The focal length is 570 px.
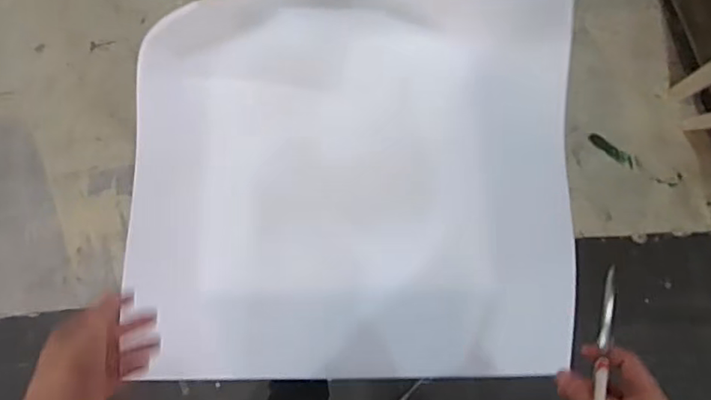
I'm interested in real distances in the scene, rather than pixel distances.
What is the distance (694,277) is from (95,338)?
4.564 feet

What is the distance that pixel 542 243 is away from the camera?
929 millimetres

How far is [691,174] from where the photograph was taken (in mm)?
1427

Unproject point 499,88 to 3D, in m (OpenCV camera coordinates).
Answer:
(0.234, -0.181, 0.921)

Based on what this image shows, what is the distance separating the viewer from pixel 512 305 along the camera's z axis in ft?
3.02

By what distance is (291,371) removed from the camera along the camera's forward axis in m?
0.96

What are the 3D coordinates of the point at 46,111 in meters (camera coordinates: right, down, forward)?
(-0.767, -0.218, 1.408)

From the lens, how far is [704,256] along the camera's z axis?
1409 mm

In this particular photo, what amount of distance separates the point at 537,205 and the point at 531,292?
0.465 ft

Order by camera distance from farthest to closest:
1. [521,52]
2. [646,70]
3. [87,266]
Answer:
[646,70]
[87,266]
[521,52]

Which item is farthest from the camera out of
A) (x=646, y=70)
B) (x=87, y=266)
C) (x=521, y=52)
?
(x=646, y=70)

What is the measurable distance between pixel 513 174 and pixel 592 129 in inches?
27.86

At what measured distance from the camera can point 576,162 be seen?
143.9 cm

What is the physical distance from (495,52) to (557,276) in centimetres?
37.6

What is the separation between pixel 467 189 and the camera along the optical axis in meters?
0.95

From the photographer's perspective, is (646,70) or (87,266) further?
(646,70)

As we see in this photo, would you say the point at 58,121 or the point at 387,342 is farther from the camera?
the point at 58,121

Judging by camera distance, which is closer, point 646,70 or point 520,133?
point 520,133

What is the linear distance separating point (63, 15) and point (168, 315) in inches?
37.30

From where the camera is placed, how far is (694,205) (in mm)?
1415

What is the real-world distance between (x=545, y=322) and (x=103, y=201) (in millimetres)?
1046

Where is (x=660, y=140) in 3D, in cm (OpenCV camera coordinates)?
(78.8, -15.4, 146.6)

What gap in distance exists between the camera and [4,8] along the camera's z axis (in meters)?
1.45
